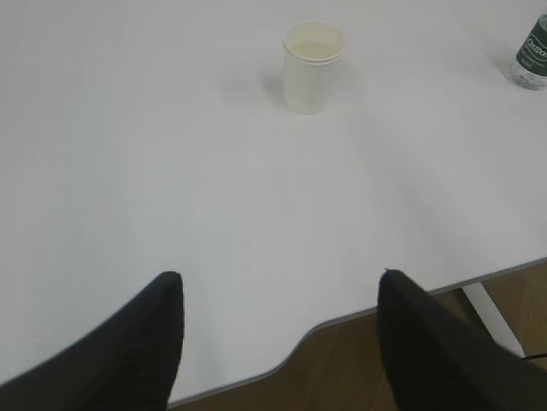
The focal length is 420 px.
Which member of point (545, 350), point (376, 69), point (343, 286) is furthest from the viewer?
point (545, 350)

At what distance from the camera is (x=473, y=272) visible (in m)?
0.391

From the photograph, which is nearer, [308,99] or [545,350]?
[308,99]

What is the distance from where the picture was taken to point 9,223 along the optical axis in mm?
386

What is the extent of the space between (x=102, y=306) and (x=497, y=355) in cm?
32.9

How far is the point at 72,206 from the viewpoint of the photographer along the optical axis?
0.402 metres

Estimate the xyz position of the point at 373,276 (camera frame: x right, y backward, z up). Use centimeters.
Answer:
(9.0, -38.0, -7.7)

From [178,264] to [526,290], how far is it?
3.981ft

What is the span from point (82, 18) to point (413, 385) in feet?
2.123

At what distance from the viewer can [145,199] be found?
16.27 inches

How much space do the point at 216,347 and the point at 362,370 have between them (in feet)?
2.708

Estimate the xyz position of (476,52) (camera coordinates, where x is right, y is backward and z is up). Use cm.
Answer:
(29.4, -61.6, 20.1)

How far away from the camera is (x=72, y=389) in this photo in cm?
6.6

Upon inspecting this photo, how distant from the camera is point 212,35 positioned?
0.594m

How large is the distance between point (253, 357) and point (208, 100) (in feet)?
1.013

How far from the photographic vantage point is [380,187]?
1.468 ft

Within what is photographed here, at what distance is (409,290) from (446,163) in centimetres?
41.0

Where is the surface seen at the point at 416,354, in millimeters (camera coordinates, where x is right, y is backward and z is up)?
(31, -92, -35)

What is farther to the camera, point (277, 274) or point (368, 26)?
point (368, 26)

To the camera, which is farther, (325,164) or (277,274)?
(325,164)

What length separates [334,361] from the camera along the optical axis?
1050 millimetres

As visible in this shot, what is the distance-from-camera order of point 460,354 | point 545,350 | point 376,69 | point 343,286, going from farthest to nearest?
point 545,350
point 376,69
point 343,286
point 460,354

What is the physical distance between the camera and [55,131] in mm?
460
